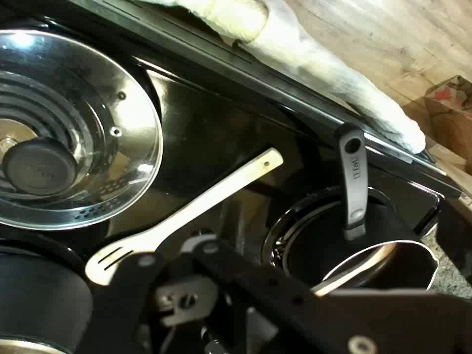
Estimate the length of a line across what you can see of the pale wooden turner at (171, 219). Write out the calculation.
Real size ~ 29.6 cm
Endpoints: (88, 277), (274, 149)
Size in the image = sqrt((274 - 88)**2 + (277 - 149)**2) = 226 px
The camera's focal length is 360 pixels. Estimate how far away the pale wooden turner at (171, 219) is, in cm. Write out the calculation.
Depth = focal length * real size / size in the image = 360 * 29.6 / 226 = 47.2 cm
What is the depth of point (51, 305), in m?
0.400
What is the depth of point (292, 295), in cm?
8.6
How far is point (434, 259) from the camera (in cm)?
51.3
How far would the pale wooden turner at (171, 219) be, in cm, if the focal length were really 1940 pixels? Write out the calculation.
Depth = focal length * real size / size in the image = 1940 * 29.6 / 226 = 254.1 cm
